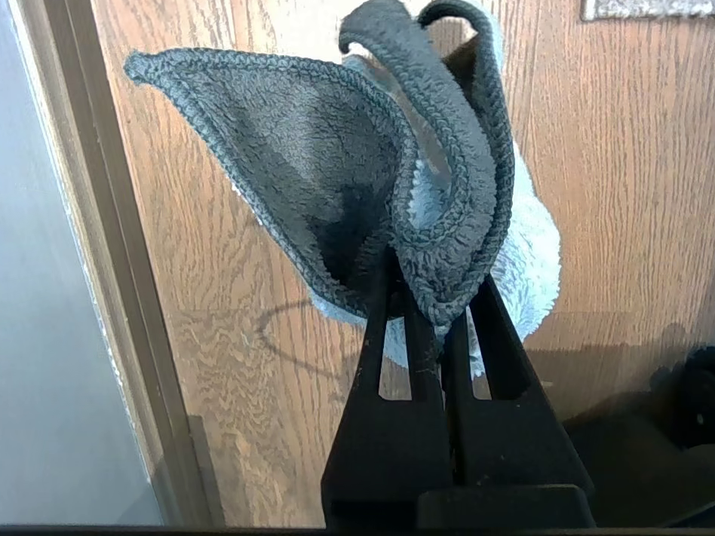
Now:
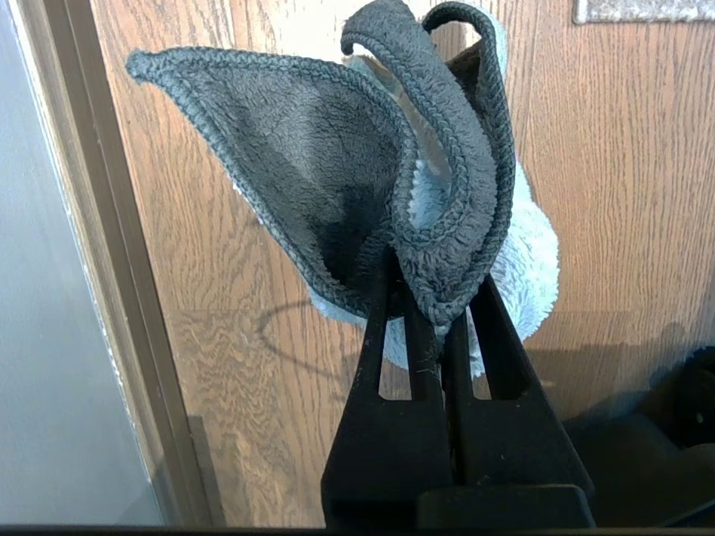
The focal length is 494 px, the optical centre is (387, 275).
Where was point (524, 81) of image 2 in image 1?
[525, 80]
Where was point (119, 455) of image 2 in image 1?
[119, 455]
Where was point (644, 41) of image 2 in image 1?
[646, 41]
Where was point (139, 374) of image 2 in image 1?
[139, 374]
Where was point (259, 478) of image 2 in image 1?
[258, 478]
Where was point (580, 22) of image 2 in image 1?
[588, 19]
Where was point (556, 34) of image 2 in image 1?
[558, 34]
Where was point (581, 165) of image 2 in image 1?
[583, 165]
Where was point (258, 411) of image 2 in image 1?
[258, 411]
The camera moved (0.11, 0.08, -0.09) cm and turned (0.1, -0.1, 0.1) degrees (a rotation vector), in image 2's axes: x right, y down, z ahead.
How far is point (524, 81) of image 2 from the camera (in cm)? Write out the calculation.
In image 1: (525, 80)
Lens distortion: small
Without the rotation = (525, 80) rotated by (-0.1, 0.1, -0.1) degrees = (525, 81)
Parallax in x = 525 - 524 = 1 px, too small to triangulate
Depth ≈ 42.5 cm
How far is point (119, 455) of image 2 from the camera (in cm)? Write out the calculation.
In image 1: (119, 455)
Lens distortion: small
Without the rotation = (119, 455) rotated by (-0.1, 0.1, -0.1) degrees = (120, 456)
Parallax in x = 120 - 119 = 1 px, too small to triangulate
Depth ≈ 47.4 cm
